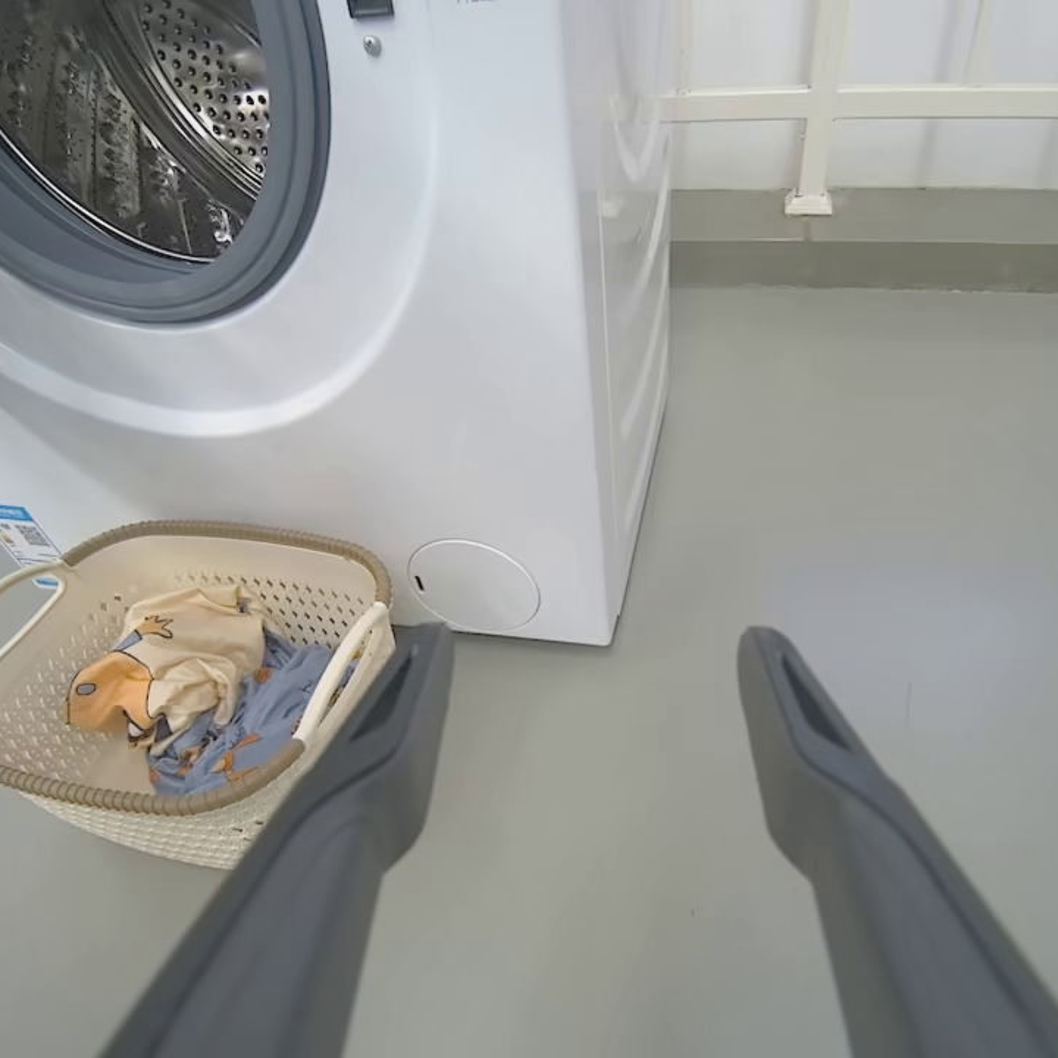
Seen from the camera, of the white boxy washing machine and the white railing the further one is the white railing.
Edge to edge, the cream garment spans 4.9in.
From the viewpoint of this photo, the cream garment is 21.0in away.
